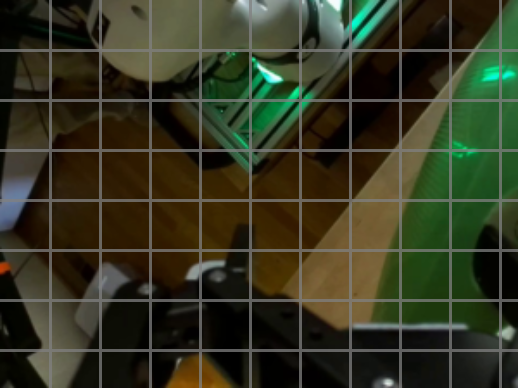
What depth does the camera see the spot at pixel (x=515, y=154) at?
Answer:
14 centimeters
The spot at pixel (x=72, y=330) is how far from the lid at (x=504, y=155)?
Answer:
232 centimeters
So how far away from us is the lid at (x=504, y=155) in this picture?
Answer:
14 centimeters
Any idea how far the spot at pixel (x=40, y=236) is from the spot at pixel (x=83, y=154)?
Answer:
60 centimeters
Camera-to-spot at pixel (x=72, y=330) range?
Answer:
209 centimeters
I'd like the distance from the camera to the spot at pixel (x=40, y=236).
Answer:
235 centimeters
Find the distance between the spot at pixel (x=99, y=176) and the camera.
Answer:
209 centimeters
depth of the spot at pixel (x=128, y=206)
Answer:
203 centimeters
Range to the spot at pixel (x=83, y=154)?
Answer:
212 centimeters
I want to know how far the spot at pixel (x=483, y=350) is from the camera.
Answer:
9 centimeters
